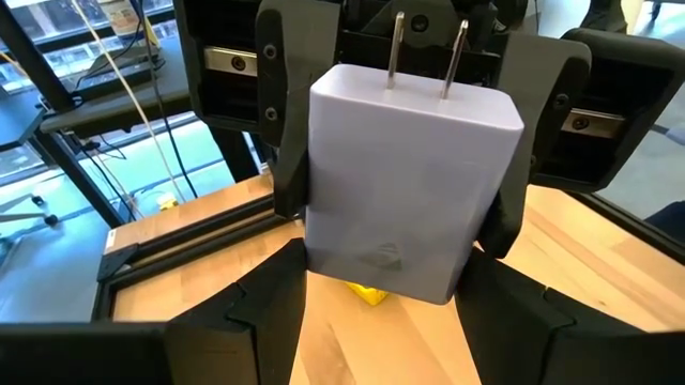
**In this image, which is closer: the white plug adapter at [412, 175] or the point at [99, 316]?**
the white plug adapter at [412, 175]

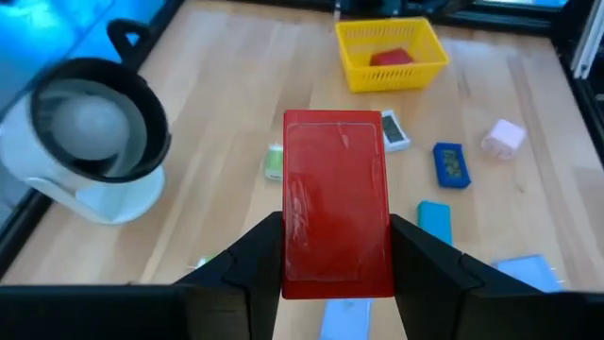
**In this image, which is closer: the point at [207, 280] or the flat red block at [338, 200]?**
the point at [207, 280]

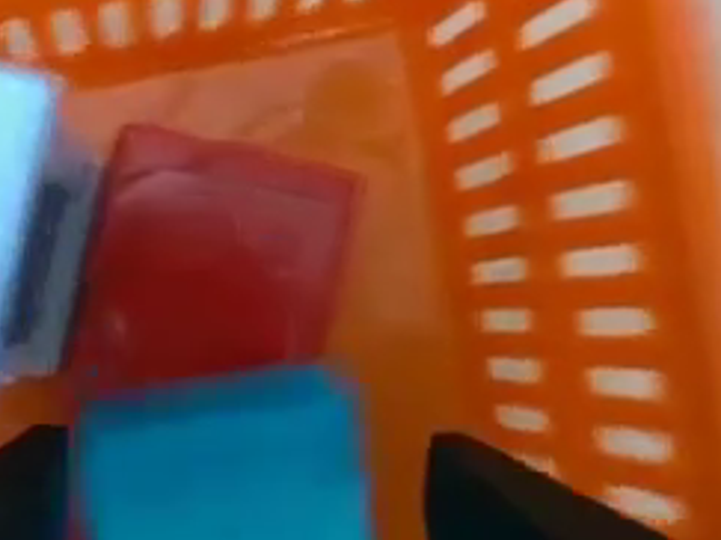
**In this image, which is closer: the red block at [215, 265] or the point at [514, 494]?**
the point at [514, 494]

